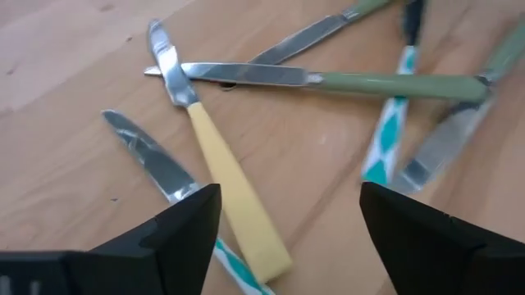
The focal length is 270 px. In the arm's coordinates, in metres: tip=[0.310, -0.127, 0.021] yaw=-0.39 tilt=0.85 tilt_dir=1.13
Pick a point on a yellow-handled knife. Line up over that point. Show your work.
Yellow-handled knife: pixel (234, 192)
Spot straight below the gripper: (280, 217)
Offset right in the image ≈ -0.024 m
Offset up in the image ≈ 0.011 m
Image right, in the arm's axes = (cos(yaw), sin(yaw)) = (cos(-0.39), sin(-0.39)) = (0.925, -0.380)
Image up, in the arm's axes = (-sin(yaw), cos(yaw)) = (0.380, 0.925)
Move = offset right * image right + offset up * image up = -0.024 * (0.925, -0.380) + 0.011 * (0.380, 0.925) = (-0.018, 0.019) m
New position = tip + move = (0.310, -0.127) + (-0.018, 0.019) = (0.292, -0.108) m
Distance to move = sqrt((-0.018)^2 + 0.019^2) = 0.026 m
Lined up to begin with (within 0.02 m)? 0.026 >= 0.02, so no
